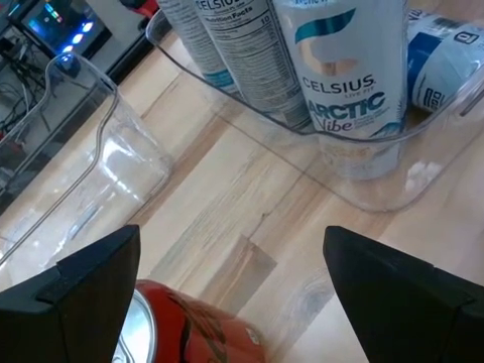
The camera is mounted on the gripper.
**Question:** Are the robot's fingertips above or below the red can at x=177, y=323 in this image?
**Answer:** above

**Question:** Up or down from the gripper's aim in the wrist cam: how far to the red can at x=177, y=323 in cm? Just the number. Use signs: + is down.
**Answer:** +5.3

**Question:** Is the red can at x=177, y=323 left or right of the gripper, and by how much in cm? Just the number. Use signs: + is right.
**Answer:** -2.1

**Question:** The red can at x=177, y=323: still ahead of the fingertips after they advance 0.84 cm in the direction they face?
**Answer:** yep

